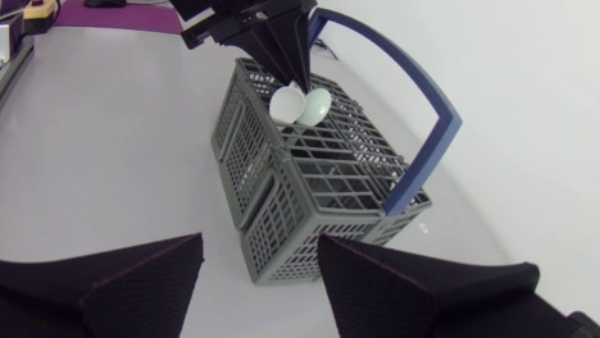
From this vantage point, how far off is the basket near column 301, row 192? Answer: It's about 192 millimeters away.
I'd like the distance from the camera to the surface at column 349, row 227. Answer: 212 millimeters, roughly.
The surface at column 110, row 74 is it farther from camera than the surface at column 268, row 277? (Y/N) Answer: Y
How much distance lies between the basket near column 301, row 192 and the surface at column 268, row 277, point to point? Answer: I get 95 millimeters.
